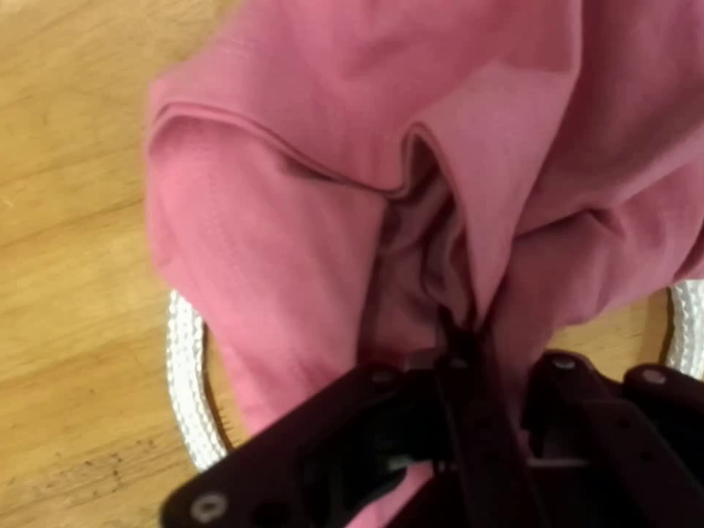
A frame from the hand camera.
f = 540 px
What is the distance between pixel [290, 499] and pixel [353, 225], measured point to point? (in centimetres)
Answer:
around 8.6 cm
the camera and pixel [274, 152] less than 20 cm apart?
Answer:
yes
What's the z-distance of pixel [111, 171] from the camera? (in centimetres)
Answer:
around 19.3 cm
